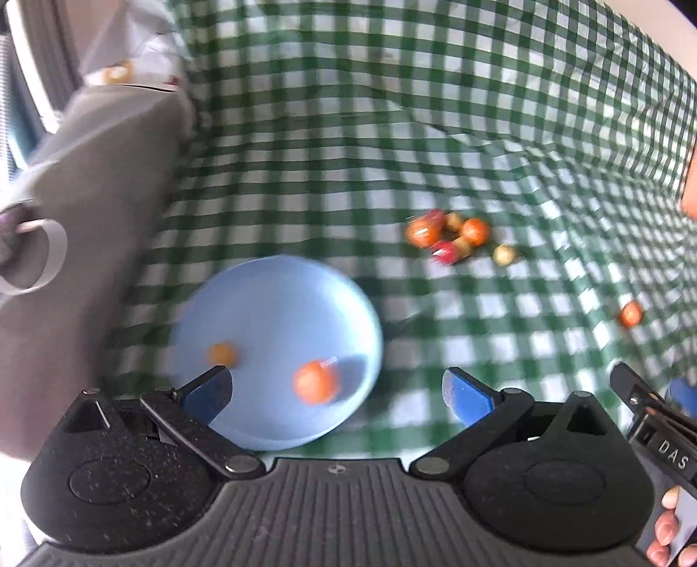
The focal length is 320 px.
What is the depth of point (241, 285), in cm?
33.4
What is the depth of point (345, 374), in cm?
29.6
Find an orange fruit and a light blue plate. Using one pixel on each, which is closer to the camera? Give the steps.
Orange fruit: pixel (316, 382), depth ≈ 27.0 cm
Light blue plate: pixel (286, 312), depth ≈ 33.2 cm
Depths: 27.0 < 33.2
Closer to the camera: orange fruit
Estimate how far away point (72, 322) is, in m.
0.208
